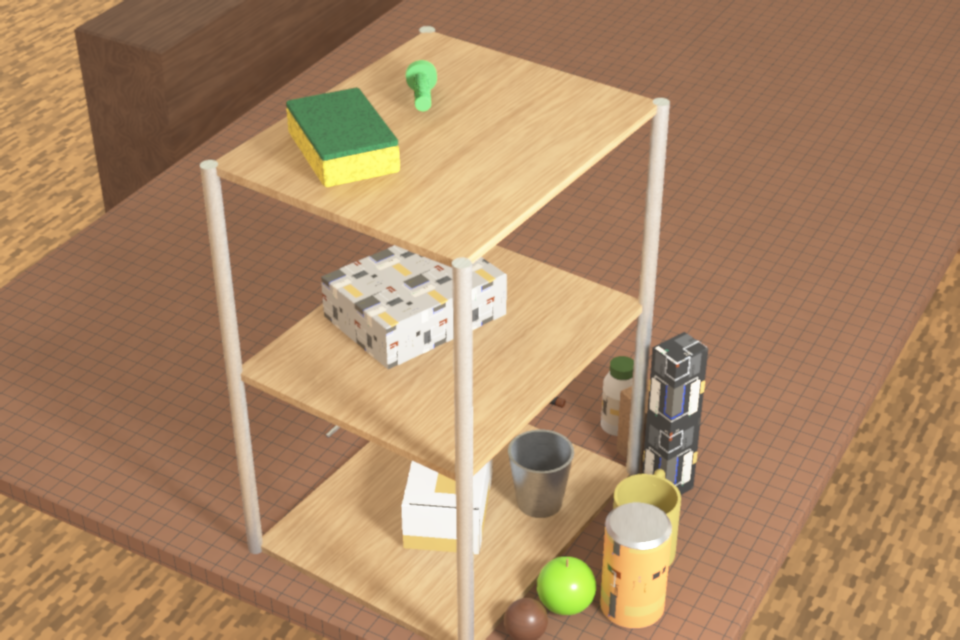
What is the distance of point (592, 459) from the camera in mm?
1794

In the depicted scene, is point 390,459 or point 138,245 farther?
point 138,245

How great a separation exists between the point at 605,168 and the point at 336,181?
3.355 ft

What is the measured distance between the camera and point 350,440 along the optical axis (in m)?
1.835

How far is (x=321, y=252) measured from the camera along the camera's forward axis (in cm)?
215.6

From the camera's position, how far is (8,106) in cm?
409.8

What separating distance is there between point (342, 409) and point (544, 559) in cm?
31.3

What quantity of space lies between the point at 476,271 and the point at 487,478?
25.4 cm

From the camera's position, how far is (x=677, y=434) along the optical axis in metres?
1.691

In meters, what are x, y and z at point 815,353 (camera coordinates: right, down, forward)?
(0.425, 0.042, 1.969)

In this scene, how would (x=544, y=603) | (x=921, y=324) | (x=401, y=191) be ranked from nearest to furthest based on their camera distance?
(x=401, y=191) → (x=544, y=603) → (x=921, y=324)

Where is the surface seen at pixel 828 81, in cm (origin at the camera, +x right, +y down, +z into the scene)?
(57.5, -39.3, 256.1)

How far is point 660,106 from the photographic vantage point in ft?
4.894

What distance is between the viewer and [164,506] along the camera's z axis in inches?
68.69

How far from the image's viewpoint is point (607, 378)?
1.813 m

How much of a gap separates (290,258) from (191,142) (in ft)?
2.135

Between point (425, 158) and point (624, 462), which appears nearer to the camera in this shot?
point (425, 158)
